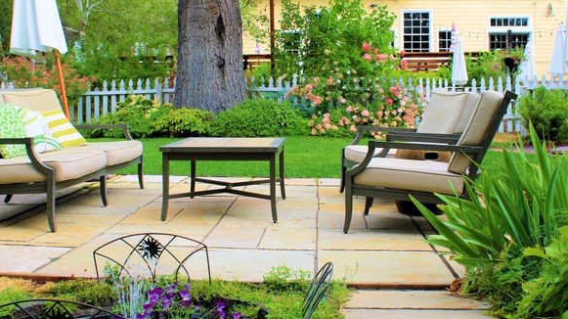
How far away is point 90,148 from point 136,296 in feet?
9.98

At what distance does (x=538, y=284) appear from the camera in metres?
2.07

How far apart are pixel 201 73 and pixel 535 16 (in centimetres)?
1244

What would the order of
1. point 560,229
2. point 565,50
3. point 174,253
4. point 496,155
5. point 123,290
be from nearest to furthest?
point 560,229 < point 123,290 < point 174,253 < point 496,155 < point 565,50

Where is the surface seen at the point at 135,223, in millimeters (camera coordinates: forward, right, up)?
(4308, -1039, -448)

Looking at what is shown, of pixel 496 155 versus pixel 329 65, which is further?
pixel 329 65

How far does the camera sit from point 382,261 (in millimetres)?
3335

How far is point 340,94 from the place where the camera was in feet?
35.9

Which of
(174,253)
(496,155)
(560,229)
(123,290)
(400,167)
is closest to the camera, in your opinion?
(560,229)

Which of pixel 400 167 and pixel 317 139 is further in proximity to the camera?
pixel 317 139

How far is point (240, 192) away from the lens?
4.87m

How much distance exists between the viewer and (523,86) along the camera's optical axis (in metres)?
11.7

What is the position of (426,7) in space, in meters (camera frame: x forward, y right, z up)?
(18.89, 4.33, 4.62)

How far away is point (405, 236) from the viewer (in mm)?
3959

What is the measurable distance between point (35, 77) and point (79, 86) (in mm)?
1000

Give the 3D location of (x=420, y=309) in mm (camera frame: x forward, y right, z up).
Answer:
(2610, 578, -634)

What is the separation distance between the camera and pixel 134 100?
11760mm

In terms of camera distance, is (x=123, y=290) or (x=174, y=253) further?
(x=174, y=253)

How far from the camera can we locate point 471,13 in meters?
18.9

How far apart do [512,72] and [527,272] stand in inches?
500

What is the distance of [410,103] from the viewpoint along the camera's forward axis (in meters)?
11.0

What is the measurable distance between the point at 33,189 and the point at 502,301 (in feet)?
9.98

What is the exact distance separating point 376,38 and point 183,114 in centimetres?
380
